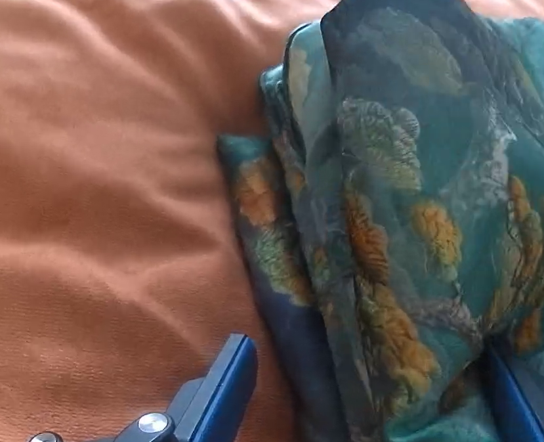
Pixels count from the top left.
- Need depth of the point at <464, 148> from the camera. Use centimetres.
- Looks like 10.0 cm.
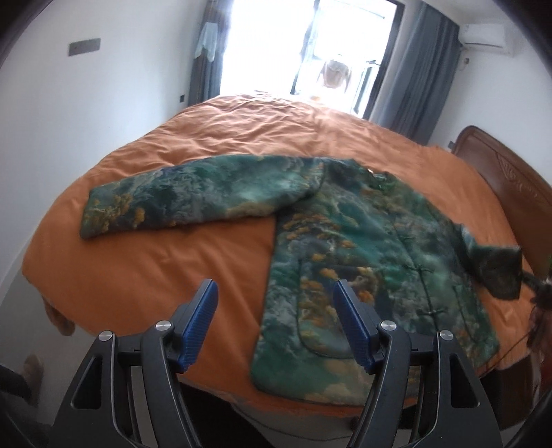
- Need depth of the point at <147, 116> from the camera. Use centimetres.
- Looks like 142.3 cm.
